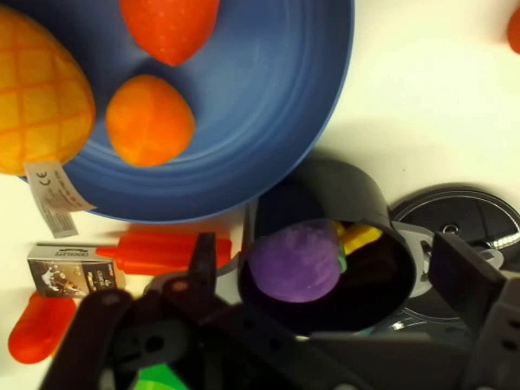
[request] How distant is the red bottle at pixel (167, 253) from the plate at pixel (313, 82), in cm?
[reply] 17.7 centimetres
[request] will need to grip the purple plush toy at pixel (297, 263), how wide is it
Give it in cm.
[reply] 6.2 centimetres
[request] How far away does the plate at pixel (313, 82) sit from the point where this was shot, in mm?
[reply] 253 millimetres
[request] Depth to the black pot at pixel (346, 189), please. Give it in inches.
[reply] 10.1 inches
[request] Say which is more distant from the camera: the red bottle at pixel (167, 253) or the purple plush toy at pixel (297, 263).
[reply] the red bottle
